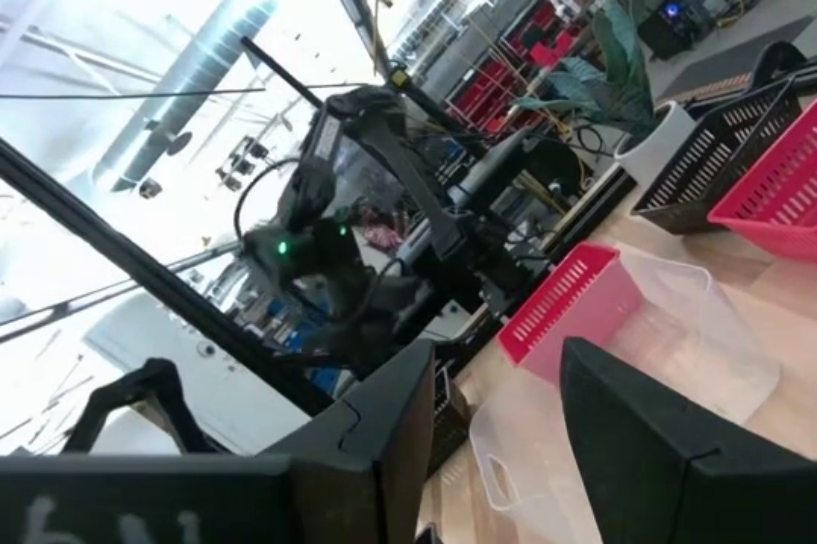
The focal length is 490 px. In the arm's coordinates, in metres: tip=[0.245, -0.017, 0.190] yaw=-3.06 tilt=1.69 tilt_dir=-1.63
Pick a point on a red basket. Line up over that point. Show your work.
Red basket: at (796, 206)
Where the gripper would land: below the image
Offset right in the image ~ 0.191 m
Offset up in the image ~ 0.281 m
Image right, in the arm's axes = (cos(yaw), sin(yaw)) = (cos(-3.06), sin(-3.06)) = (-0.997, -0.082)
Image up, in the arm's axes = (-sin(yaw), cos(yaw)) = (0.082, -0.997)
Move = offset right * image right + offset up * image up = 0.191 * (-0.997, -0.082) + 0.281 * (0.082, -0.997) = (-0.167, -0.296) m
Target = tip + move = (0.245, -0.017) + (-0.167, -0.296) = (0.078, -0.313) m
Length of the move = sqrt((-0.167)**2 + (-0.296)**2) = 0.340 m
Lined up already (within 0.02 m)? 0.340 >= 0.02, so no
